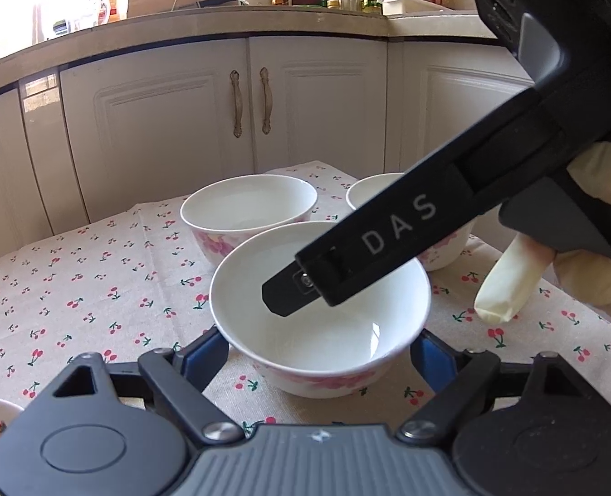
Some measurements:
Distance of the surface at (397, 237) from the lens?
Answer: It's roughly 7.2 cm from the lens.
Distance of the surface at (481, 195) from the lens?
Answer: It's roughly 6.5 cm from the lens.
Distance of the surface at (476, 257) from the lens?
Answer: It's roughly 26.8 cm from the lens.
